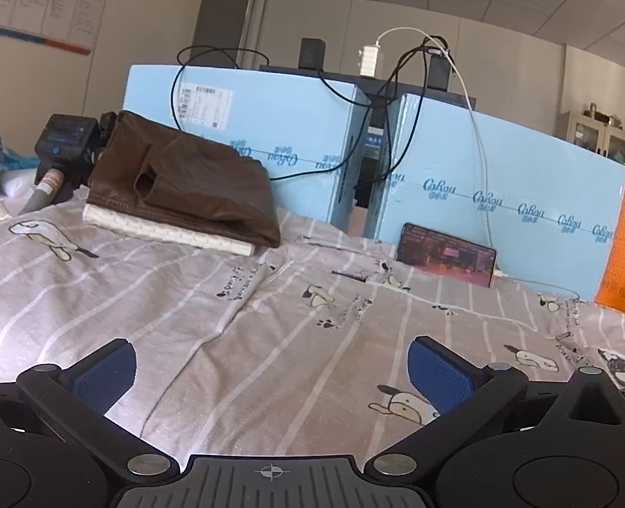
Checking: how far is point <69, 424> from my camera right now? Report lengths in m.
0.066 m

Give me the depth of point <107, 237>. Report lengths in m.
0.454 m

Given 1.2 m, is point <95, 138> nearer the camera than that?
yep

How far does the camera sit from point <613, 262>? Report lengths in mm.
686 mm

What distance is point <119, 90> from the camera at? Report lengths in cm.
241.8 cm

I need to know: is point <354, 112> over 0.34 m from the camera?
yep

